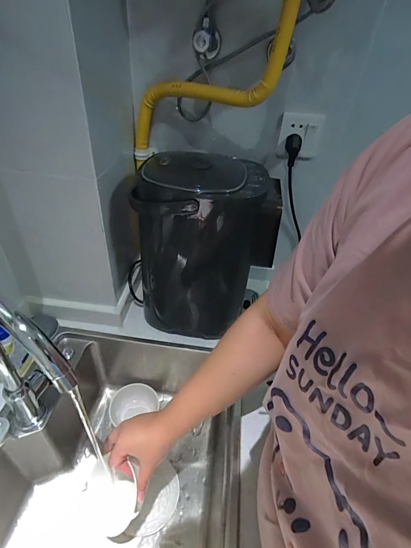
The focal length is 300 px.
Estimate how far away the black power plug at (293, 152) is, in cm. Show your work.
Endpoints: (295, 133), (288, 167)
Physical span ≈ 7.3 cm
Span in pixels = √((295 - 288)² + (167 - 133)²) = 35 px
Depth = focal length · physical span / span in pixels = 300 · 7.3 / 35 = 62.6 cm
